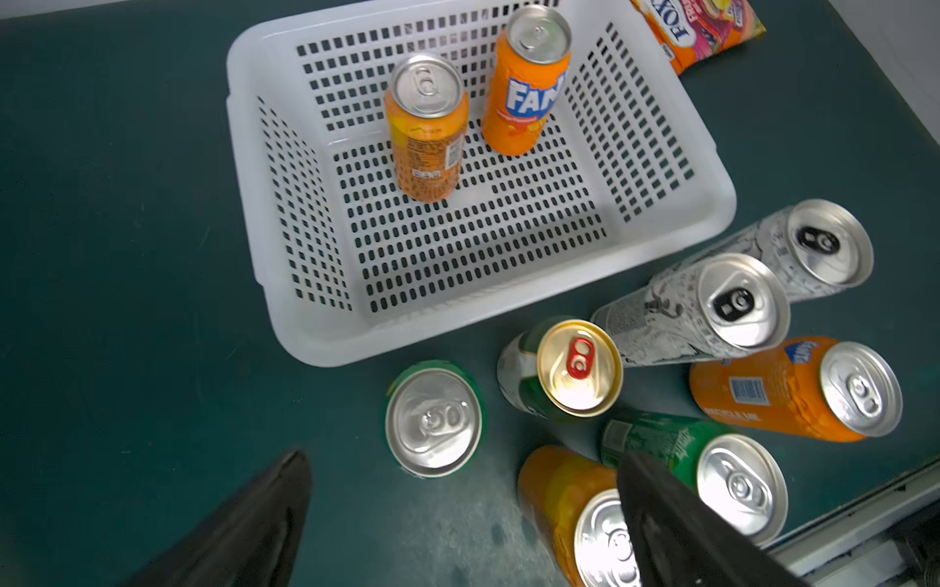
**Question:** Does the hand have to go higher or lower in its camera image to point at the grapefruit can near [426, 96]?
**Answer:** up

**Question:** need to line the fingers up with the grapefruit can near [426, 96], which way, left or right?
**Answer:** left

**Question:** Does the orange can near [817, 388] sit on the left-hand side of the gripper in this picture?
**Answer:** no

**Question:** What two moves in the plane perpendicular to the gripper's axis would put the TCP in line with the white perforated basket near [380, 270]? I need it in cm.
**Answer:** left 8.2, then down 4.5

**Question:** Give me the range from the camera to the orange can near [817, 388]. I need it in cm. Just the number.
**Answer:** 21.0

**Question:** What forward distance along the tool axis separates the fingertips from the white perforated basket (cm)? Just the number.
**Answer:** 22.8

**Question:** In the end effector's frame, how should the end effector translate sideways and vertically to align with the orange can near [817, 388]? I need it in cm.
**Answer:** right 22.6, then down 6.3

